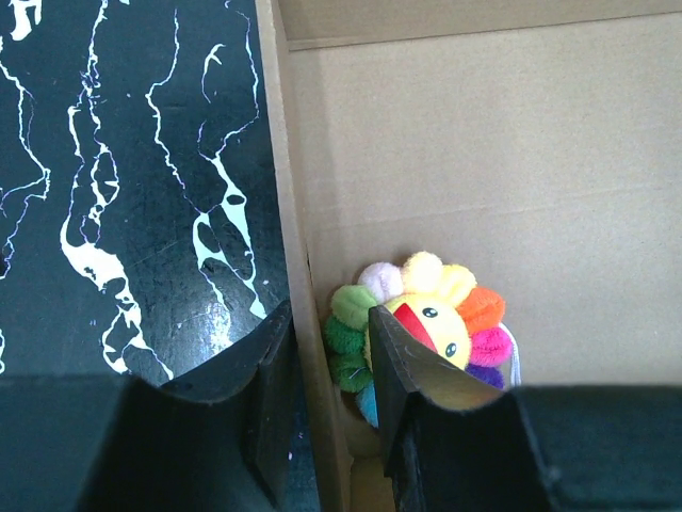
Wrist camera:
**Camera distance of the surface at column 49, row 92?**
7.0 inches

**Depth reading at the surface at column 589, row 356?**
7.1 inches

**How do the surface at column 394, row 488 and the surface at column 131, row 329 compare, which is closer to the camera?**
the surface at column 394, row 488

